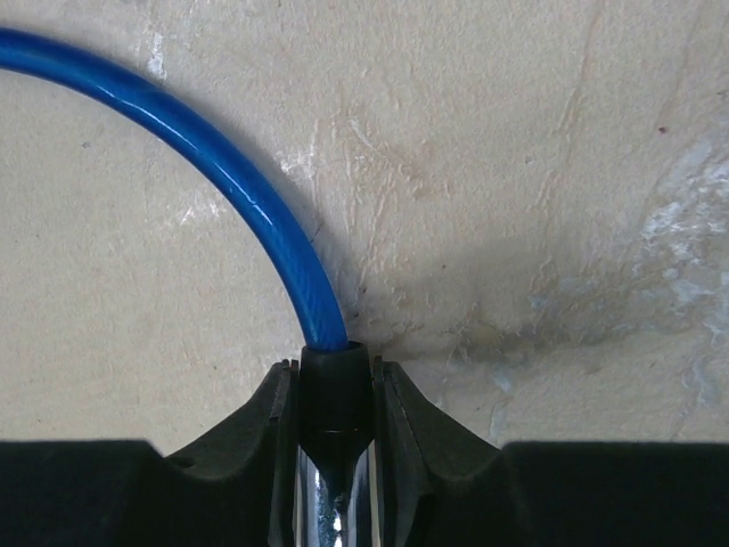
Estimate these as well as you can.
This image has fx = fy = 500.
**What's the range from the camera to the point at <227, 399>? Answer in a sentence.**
The z-distance from the camera to the point at <227, 399> is 18.0 centimeters.

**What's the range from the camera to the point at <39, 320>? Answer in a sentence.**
The z-distance from the camera to the point at <39, 320> is 18.5 centimeters.

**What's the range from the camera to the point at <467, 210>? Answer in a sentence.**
The z-distance from the camera to the point at <467, 210> is 14.1 centimeters.

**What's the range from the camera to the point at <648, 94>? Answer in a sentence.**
The z-distance from the camera to the point at <648, 94> is 12.4 centimeters.

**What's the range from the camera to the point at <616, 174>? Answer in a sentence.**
The z-distance from the camera to the point at <616, 174> is 13.1 centimeters.

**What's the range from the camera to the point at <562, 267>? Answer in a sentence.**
The z-distance from the camera to the point at <562, 267> is 14.1 centimeters.

